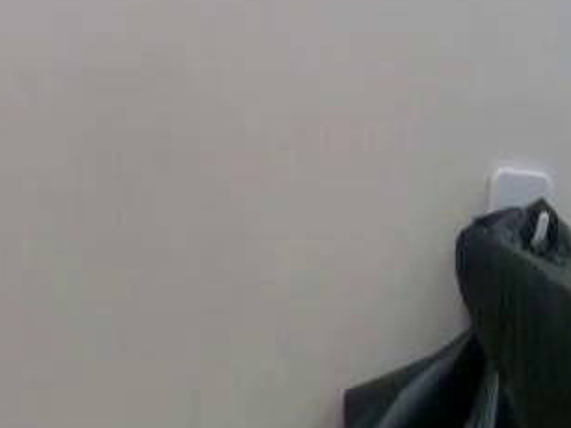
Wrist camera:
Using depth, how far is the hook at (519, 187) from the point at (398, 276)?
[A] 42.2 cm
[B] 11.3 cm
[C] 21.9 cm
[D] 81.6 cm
[B] 11.3 cm
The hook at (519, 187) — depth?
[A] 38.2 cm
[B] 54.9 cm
[B] 54.9 cm
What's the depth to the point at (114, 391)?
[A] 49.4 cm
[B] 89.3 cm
[A] 49.4 cm
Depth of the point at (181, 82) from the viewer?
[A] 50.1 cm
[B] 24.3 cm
[A] 50.1 cm
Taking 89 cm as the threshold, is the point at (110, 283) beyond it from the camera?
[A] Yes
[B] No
[B] No
